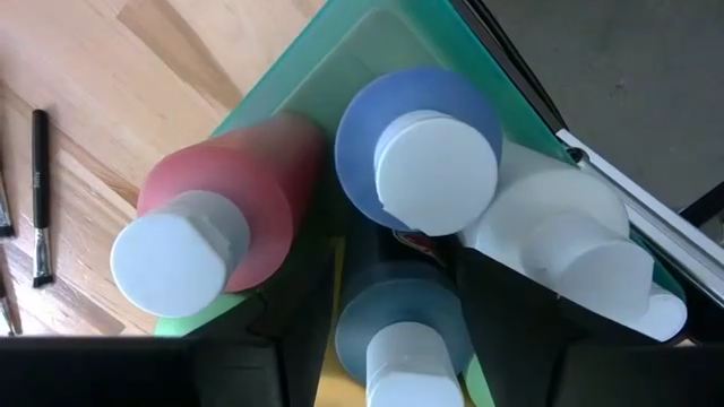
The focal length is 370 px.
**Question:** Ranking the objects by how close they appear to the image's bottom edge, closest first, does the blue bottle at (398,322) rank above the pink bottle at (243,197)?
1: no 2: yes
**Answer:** 2

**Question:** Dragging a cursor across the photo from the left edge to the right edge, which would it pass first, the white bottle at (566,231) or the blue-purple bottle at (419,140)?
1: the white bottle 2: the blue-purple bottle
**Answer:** 2

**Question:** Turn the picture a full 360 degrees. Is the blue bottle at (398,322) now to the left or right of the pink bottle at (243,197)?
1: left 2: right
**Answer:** 2

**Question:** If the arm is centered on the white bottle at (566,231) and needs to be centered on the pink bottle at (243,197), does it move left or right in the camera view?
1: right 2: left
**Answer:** 2

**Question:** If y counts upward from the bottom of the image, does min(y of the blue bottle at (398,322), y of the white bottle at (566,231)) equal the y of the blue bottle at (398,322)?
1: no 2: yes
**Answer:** 2

